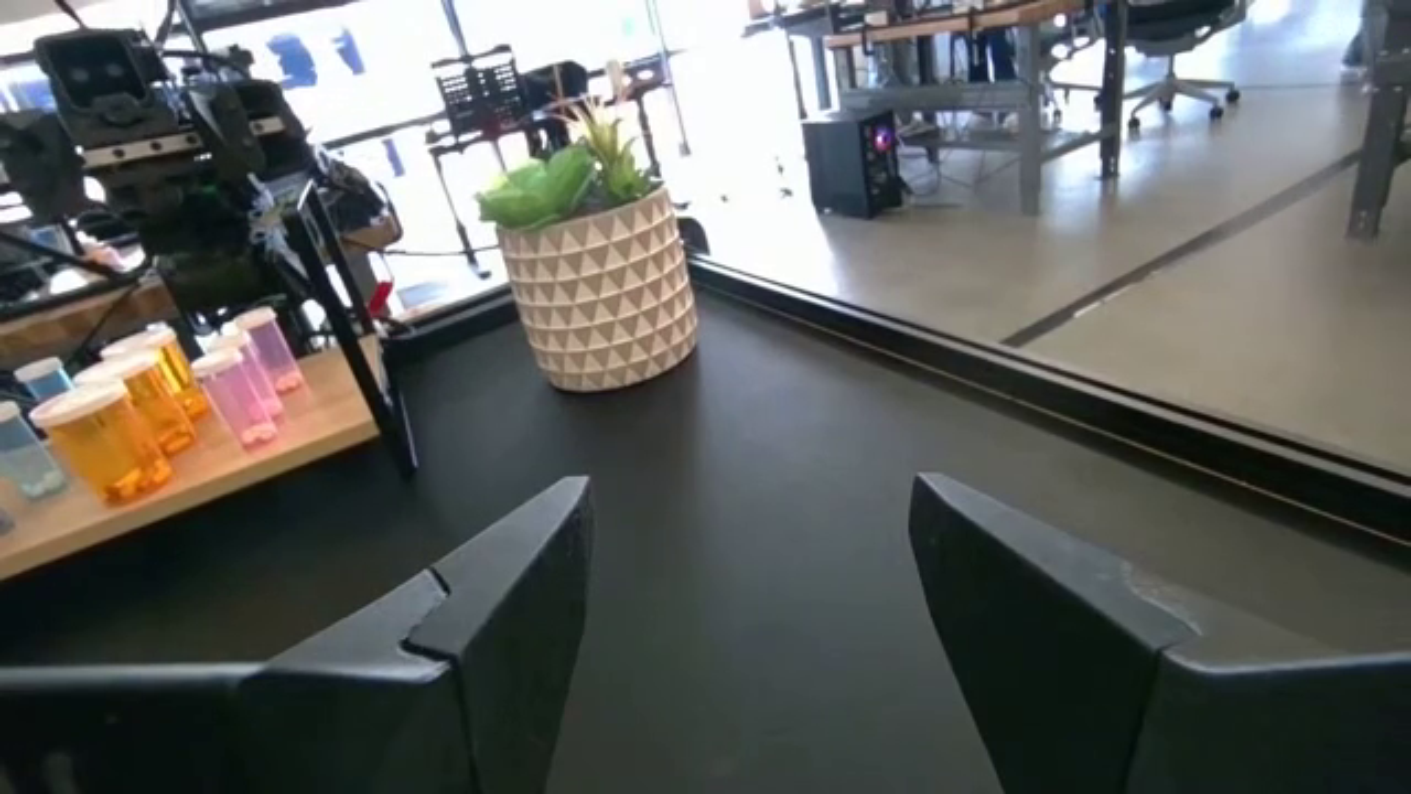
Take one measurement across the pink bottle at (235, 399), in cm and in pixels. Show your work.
Actual span ~ 6.5 cm
Edge pixels: (213, 353), (259, 446)
Apparent span = sqrt((259 - 213)**2 + (446 - 353)**2) = 104 px
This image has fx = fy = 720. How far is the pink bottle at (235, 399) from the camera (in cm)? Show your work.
Distance from the camera = focal length * actual span / apparent span = 720 * 6.5 / 104 = 45.0 cm
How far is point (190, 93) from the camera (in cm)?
44.0
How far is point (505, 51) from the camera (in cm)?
342.5
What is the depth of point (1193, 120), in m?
3.552
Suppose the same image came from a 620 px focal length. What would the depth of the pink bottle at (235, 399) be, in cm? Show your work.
Distance from the camera = focal length * actual span / apparent span = 620 * 6.5 / 104 = 38.8 cm
